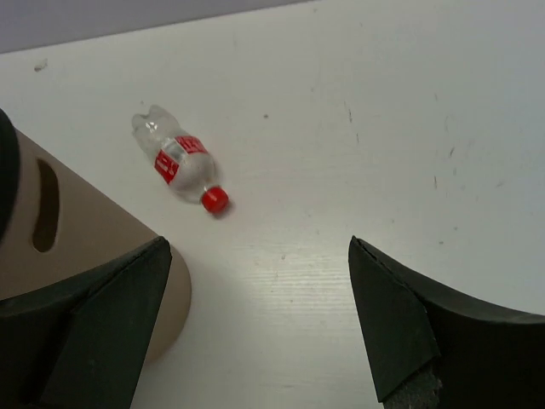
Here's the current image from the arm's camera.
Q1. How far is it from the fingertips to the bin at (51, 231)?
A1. About 136mm.

